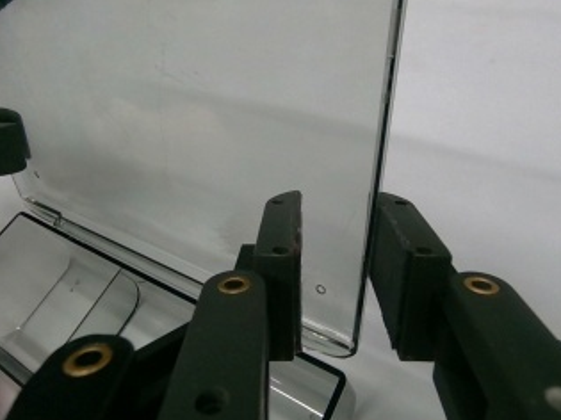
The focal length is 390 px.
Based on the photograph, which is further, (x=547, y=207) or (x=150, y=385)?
(x=547, y=207)

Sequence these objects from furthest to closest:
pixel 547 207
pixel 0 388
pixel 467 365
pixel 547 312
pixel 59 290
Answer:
pixel 59 290
pixel 0 388
pixel 547 207
pixel 547 312
pixel 467 365

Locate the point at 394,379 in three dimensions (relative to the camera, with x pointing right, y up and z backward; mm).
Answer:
(45, -68, -151)

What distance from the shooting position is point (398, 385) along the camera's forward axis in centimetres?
14.9

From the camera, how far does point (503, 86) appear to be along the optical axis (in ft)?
0.696

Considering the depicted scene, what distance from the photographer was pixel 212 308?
0.216 feet

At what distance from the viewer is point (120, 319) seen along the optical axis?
0.644 feet

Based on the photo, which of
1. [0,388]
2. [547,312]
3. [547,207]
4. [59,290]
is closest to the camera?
[547,312]

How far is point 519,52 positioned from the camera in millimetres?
222

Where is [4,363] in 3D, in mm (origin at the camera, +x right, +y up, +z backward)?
(-124, -69, -181)

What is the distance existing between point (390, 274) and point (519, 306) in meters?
0.026

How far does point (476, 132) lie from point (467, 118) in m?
0.011

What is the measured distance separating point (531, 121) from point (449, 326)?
0.568 feet

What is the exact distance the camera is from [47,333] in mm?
209

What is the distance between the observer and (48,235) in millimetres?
215

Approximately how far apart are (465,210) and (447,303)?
0.414 ft

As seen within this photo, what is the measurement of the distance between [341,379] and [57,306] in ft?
0.566

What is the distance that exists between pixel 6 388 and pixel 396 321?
8.28 inches

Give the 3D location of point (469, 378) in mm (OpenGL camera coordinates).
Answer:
(31, -28, -62)

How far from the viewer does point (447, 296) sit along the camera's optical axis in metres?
0.070

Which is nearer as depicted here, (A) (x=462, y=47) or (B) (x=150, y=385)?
(B) (x=150, y=385)

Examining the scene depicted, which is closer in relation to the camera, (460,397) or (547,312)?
(460,397)

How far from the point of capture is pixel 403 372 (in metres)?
0.151
